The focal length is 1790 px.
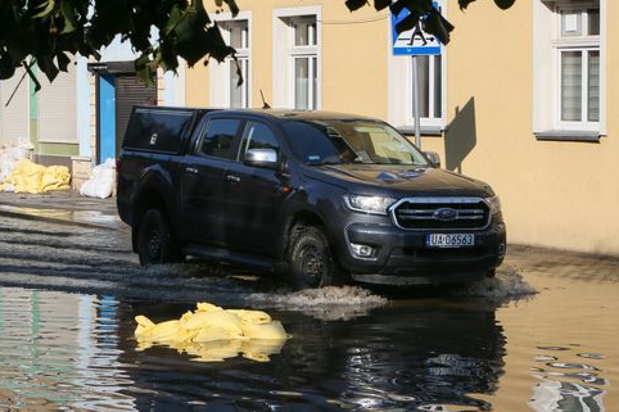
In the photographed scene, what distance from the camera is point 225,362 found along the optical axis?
12.0 metres

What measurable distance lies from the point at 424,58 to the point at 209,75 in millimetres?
6529

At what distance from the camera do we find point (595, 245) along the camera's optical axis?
21.2m

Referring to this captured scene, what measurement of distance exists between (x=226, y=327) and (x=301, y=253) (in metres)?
3.05

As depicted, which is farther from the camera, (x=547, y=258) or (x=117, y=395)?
(x=547, y=258)

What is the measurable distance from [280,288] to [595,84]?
6.43 m

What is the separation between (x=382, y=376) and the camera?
11372mm

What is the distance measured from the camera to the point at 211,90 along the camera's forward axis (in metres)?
30.6

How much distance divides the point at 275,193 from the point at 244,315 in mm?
3220

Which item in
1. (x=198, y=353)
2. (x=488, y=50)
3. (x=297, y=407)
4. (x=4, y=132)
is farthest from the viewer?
(x=4, y=132)

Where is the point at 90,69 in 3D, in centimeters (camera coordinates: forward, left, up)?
(3449, 421, 262)

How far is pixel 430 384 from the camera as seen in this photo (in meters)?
11.0

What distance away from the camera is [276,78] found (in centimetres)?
2819

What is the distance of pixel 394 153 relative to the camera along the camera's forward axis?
17.3 meters

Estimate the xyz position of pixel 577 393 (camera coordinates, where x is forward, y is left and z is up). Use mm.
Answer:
(10627, -1583, -1108)

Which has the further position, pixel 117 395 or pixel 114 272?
pixel 114 272

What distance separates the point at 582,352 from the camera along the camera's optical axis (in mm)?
12577

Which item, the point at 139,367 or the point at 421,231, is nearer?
the point at 139,367

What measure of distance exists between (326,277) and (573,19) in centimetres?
741

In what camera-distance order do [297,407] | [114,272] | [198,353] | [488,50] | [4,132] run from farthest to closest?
1. [4,132]
2. [488,50]
3. [114,272]
4. [198,353]
5. [297,407]

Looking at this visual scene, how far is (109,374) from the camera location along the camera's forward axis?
11.4m

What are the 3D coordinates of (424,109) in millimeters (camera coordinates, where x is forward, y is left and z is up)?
(24899, -1593, 1335)

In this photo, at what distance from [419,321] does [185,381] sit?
379 cm
